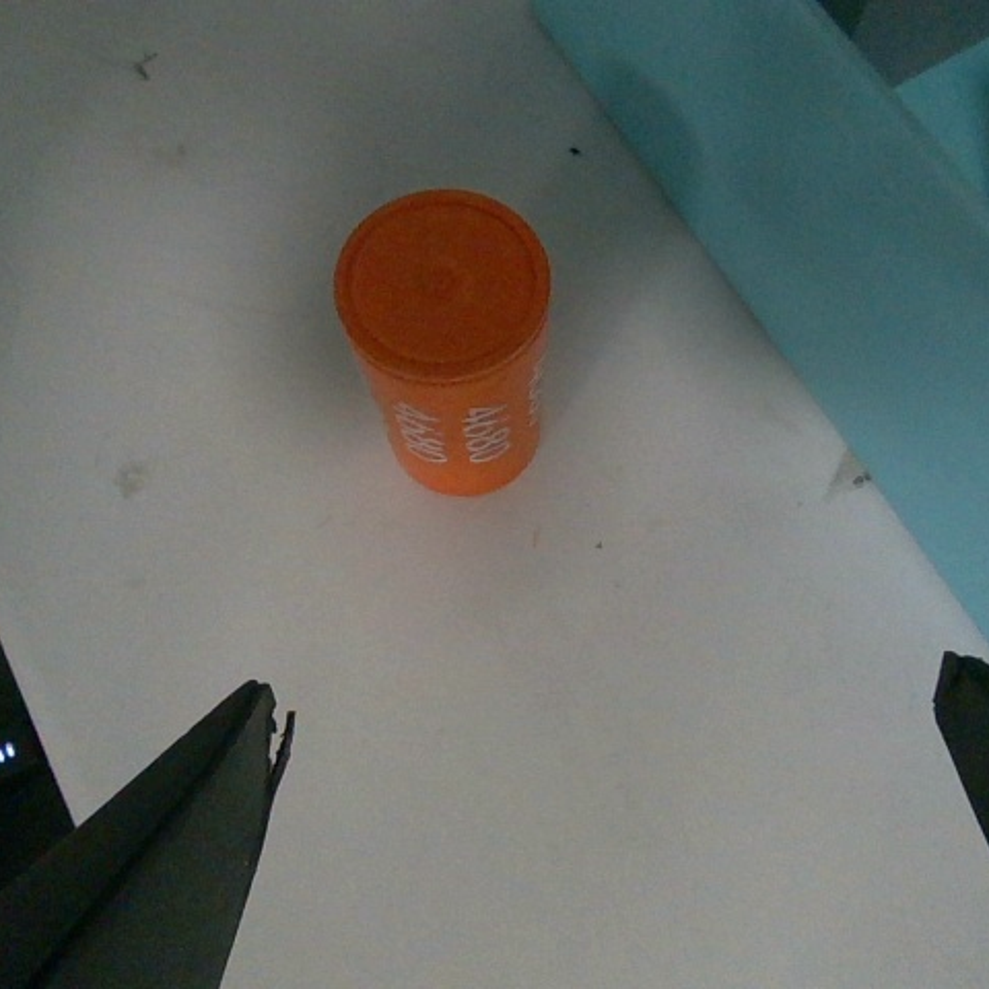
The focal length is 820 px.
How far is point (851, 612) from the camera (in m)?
0.226
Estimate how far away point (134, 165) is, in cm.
27.1
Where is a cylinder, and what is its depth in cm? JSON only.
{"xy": [450, 340], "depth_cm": 16.4}
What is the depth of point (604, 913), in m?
0.207
